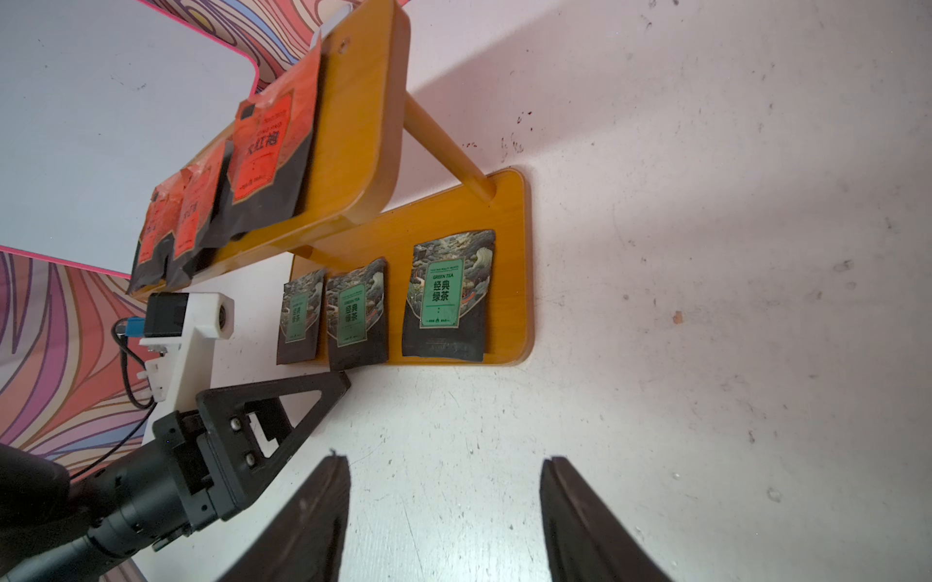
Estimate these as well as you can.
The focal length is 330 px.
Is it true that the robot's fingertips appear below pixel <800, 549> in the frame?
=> No.
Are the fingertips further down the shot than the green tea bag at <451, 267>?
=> Yes.
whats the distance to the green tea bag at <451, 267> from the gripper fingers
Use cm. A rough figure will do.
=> 17 centimetres.
